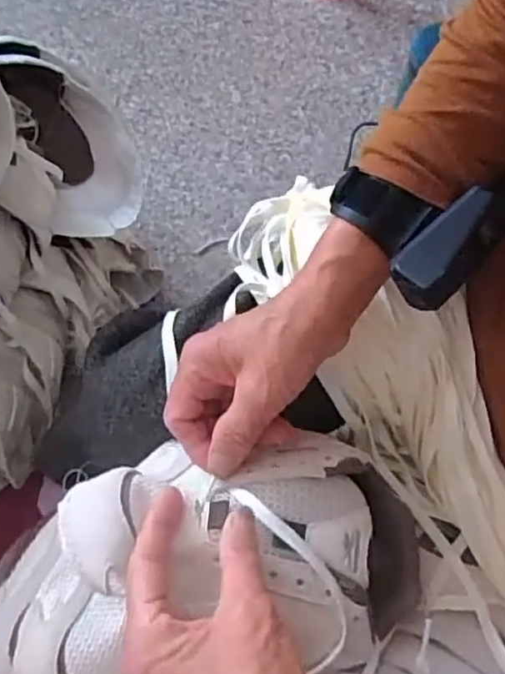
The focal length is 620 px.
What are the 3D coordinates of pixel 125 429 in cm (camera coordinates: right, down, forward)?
(-8.3, 5.8, 41.7)

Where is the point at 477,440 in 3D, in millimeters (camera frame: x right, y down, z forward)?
(149, 66, 425)

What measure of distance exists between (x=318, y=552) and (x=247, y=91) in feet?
2.360

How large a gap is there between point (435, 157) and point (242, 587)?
244 mm

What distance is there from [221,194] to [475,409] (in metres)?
0.560

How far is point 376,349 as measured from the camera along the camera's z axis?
0.419m

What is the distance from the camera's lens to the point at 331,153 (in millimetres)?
880

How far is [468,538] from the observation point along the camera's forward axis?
0.440 meters

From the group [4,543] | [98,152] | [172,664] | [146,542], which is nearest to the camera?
[172,664]

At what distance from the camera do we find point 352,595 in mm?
364

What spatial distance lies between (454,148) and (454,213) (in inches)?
1.46

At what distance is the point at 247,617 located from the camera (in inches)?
11.92

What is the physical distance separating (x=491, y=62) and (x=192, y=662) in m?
0.333

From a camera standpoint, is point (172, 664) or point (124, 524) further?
point (124, 524)

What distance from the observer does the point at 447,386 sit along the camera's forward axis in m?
0.420

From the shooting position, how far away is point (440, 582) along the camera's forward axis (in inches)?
16.67

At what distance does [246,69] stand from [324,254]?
655 mm

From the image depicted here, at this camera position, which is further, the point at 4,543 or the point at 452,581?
the point at 4,543

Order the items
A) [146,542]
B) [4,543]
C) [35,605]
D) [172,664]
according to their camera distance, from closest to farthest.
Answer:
[172,664]
[146,542]
[35,605]
[4,543]

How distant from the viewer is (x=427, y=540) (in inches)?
17.78

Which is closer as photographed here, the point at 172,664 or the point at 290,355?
the point at 172,664

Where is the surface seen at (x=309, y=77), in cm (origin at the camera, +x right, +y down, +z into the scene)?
(8.6, -38.9, 89.3)

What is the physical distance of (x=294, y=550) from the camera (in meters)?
0.360
